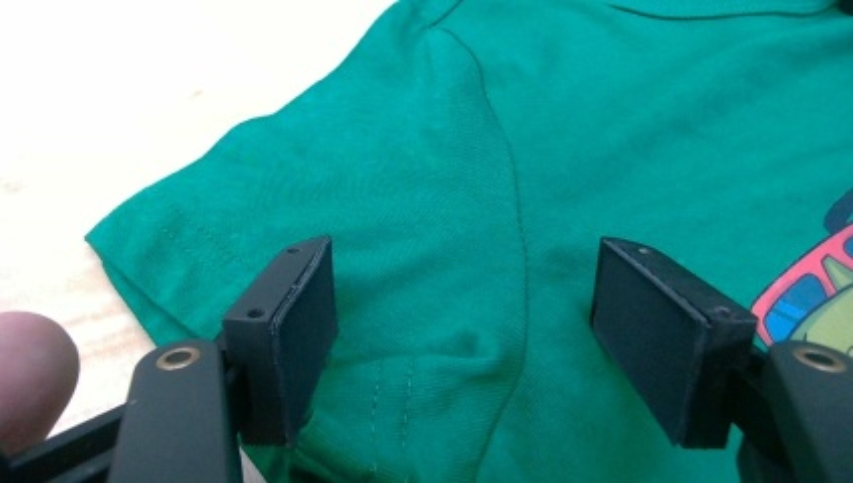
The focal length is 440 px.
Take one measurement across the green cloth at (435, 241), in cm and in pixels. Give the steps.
True span: about 17.9 cm
Edge pixels: (89, 241), (817, 241)
Span in the image = 817 - 89 = 728 px
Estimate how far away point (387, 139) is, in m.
0.125
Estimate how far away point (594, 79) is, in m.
0.144
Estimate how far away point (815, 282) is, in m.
0.098
